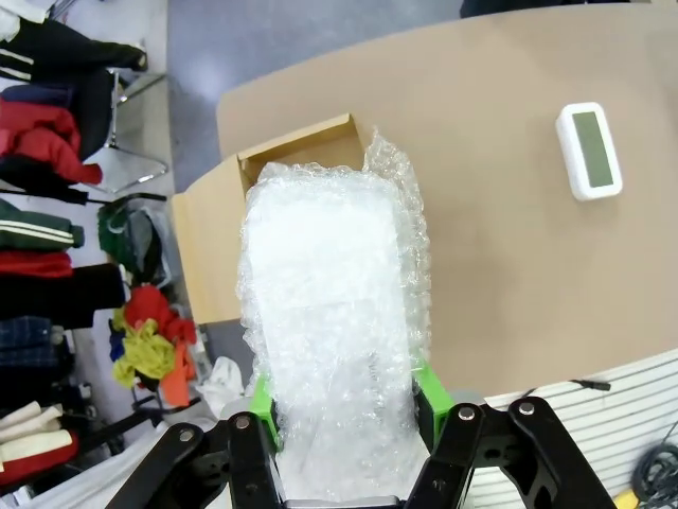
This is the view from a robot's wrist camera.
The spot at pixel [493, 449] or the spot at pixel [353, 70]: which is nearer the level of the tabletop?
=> It's the spot at pixel [353, 70].
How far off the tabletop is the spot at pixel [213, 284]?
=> It's 60 millimetres up.
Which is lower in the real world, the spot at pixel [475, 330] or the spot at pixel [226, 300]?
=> It's the spot at pixel [475, 330].
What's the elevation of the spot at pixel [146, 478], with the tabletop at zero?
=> Its height is 515 millimetres.
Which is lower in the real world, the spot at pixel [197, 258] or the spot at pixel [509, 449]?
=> The spot at pixel [197, 258] is lower.
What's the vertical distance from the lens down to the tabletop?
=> The camera is at 574 millimetres.
